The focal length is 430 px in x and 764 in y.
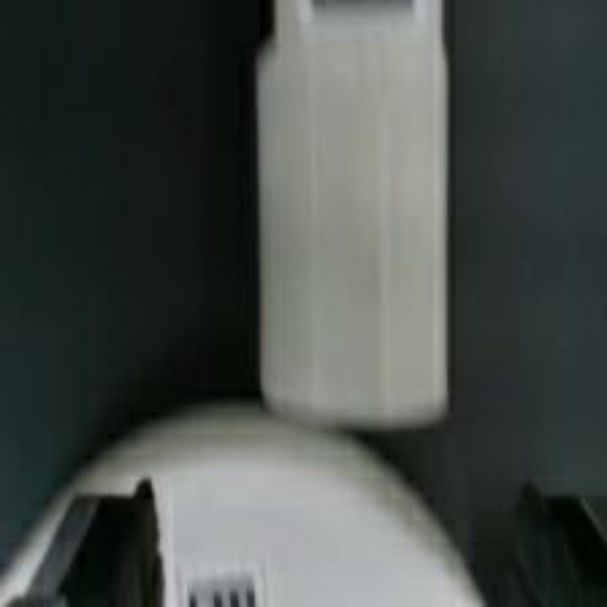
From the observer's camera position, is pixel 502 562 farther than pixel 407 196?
Yes

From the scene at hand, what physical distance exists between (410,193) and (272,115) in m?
0.03

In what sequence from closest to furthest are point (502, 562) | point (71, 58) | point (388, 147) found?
1. point (388, 147)
2. point (71, 58)
3. point (502, 562)

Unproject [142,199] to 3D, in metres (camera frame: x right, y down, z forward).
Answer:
(-0.045, -0.015, 0.117)

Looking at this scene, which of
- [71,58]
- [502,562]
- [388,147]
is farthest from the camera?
[502,562]

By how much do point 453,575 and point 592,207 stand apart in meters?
0.07

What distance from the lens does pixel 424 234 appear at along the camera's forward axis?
0.08 metres

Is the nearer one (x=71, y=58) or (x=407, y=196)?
(x=407, y=196)

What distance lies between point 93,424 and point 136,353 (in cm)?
1.8

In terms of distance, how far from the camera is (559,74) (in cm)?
11.9

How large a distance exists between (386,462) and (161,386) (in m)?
0.07

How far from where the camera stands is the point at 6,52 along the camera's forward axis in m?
0.11

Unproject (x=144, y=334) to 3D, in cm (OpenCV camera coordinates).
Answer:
(-4.6, 0.6, 12.2)

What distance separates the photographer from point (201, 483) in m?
0.12

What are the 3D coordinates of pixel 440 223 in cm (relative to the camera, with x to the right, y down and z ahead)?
(2.6, -0.8, 8.5)

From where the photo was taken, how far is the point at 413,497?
132 mm

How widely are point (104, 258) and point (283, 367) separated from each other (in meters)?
0.06

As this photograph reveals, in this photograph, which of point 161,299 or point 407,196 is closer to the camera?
point 407,196

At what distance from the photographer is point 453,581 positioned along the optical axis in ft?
0.42

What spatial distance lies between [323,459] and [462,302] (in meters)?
0.05

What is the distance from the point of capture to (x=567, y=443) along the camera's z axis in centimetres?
13.3

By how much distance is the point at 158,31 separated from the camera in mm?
112

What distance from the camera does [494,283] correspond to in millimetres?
126
